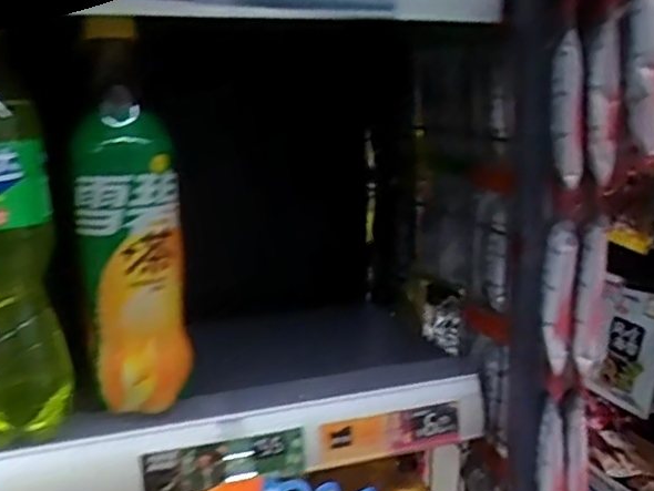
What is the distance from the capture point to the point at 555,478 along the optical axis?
1.522 ft

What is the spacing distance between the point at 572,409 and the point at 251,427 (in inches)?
8.14

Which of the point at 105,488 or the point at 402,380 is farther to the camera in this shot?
the point at 402,380

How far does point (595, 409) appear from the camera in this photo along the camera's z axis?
2090 mm

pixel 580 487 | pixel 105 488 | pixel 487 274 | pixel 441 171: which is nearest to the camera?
pixel 105 488

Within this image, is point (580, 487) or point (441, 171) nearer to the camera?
point (580, 487)

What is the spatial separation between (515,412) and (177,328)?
236 mm

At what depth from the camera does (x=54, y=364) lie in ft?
1.387

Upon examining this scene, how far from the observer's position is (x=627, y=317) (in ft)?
6.279

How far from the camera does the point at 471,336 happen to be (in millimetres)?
608

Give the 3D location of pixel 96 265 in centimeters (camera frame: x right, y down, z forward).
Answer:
(-13.7, 1.2, 42.0)

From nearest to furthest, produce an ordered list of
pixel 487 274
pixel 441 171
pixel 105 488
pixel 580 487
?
1. pixel 105 488
2. pixel 580 487
3. pixel 487 274
4. pixel 441 171

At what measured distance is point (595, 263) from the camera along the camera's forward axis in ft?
1.413

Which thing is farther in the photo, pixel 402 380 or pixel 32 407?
pixel 402 380

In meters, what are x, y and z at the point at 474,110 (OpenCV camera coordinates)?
(0.113, -0.104, 0.539)

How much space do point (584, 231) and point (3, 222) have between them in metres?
0.337

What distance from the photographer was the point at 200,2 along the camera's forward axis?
0.375 m

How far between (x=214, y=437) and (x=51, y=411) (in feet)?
0.322

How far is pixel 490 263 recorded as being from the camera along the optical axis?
53.0 centimetres

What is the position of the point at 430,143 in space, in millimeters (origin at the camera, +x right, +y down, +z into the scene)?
(93, -92, 632)

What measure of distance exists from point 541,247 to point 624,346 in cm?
166.0

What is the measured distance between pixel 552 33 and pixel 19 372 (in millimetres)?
372

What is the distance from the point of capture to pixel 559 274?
436mm
